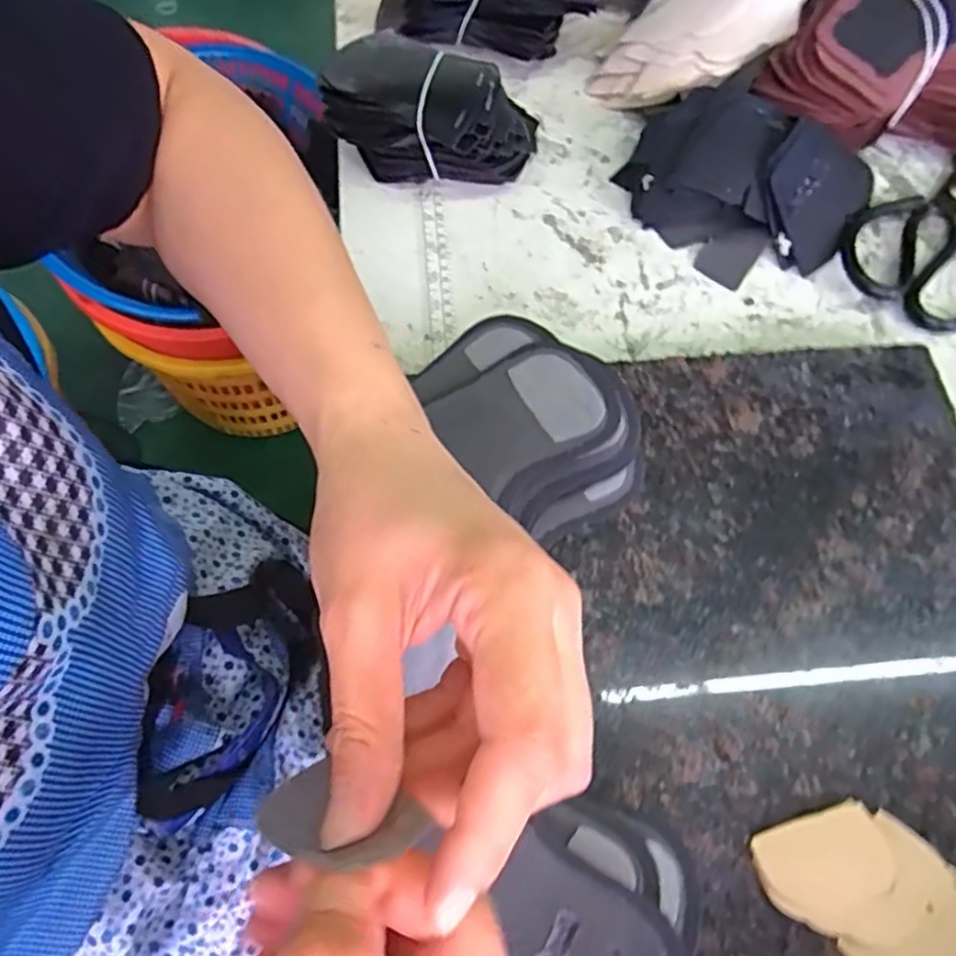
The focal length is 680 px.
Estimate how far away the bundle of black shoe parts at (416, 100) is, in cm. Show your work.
Edges: (326, 119), (536, 121)
True span ≈ 15.3 cm
Span in the image = √((536 − 326)² + (121 − 119)²) = 210 px
Depth = focal length × true span ÷ span in the image = 680 × 15.3 ÷ 210 = 49.5 cm
